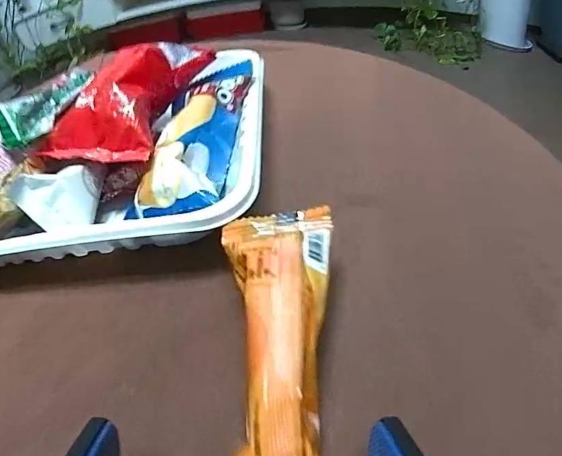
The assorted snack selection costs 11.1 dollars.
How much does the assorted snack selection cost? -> 11.1 dollars
Given 7 in, is pixel (281, 414) nearer the camera than that? -> yes
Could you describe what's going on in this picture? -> A brown table with a curved edge holds a white tray full of colourful packets, with a long orange wrapped item lying beside it. Two blue-and-dark gripper tips show at the bottom edge. Green plants and some pots or containers are on the floor behind.
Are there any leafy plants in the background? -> Yes, there are.
